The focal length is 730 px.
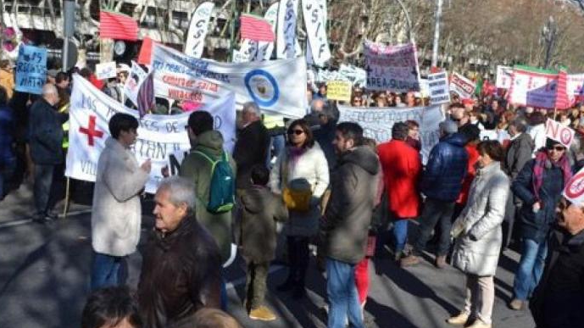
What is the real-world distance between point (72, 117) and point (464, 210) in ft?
14.6

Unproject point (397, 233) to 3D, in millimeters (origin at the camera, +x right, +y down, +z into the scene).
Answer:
(1172, 776, 8287)

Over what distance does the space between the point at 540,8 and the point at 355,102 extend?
4553 centimetres

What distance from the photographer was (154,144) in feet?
26.3

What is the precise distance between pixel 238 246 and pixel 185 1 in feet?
115

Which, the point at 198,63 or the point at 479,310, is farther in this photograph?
the point at 198,63

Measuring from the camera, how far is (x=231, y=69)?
29.3ft

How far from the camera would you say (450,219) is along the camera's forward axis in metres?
8.63

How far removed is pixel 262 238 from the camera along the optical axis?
612cm

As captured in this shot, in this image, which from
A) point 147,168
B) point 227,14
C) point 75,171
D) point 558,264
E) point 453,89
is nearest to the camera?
point 558,264

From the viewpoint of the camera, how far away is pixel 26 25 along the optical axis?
42063 millimetres

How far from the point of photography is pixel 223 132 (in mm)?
8108

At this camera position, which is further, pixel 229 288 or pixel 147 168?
pixel 229 288

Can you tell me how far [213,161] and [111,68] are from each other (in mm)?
9250

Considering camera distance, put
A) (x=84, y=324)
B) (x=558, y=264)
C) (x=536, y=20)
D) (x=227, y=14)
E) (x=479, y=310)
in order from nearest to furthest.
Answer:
(x=84, y=324)
(x=558, y=264)
(x=479, y=310)
(x=227, y=14)
(x=536, y=20)

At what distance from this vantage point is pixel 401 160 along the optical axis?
8208 millimetres

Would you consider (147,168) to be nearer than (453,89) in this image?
Yes

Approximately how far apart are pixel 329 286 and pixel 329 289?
0.02m

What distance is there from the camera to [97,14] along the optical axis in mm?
42821

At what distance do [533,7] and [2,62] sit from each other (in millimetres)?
46525

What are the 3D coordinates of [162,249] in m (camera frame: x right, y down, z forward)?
(-0.62, 0.41, 3.49)

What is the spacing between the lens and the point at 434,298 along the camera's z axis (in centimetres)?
714

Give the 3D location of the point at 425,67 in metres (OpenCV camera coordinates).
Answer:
(10.20, -7.39, 56.07)
